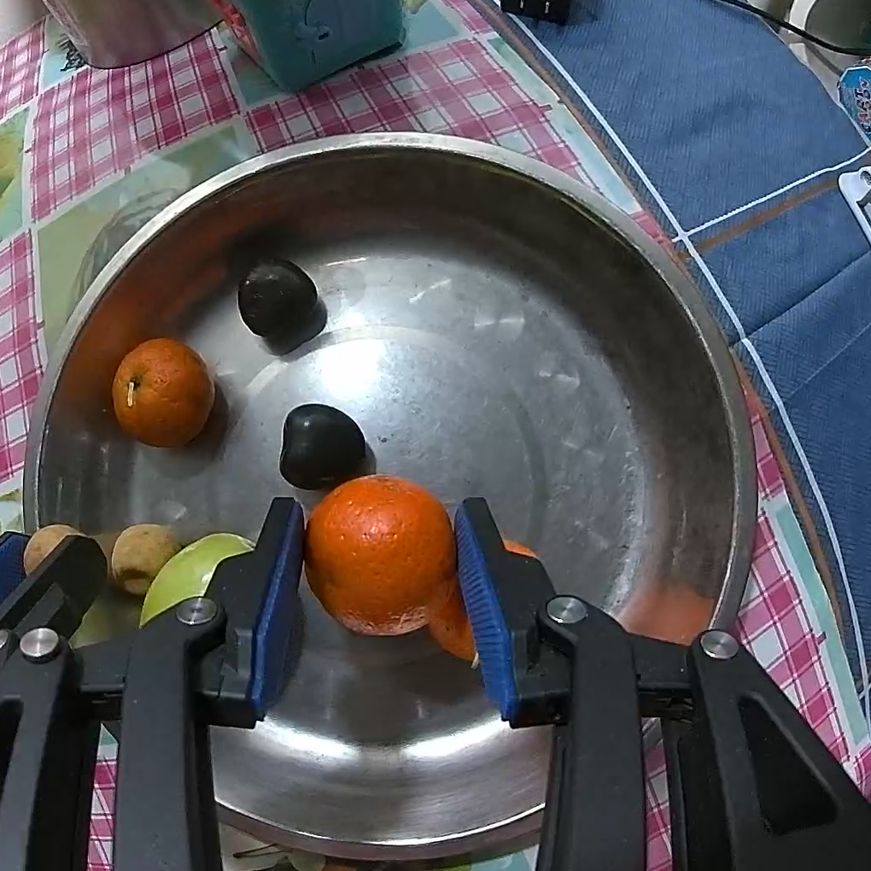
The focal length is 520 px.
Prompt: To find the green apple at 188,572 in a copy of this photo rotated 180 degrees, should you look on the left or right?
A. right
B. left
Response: A

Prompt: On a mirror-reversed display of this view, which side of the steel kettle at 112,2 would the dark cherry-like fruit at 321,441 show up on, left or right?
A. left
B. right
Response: A

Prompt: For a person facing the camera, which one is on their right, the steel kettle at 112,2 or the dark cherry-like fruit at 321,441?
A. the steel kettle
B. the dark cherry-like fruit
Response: A

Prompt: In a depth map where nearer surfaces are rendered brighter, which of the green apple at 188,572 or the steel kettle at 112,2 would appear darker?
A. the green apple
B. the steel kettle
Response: B

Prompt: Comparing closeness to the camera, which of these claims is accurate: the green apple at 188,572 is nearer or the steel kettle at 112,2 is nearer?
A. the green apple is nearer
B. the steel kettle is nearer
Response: A

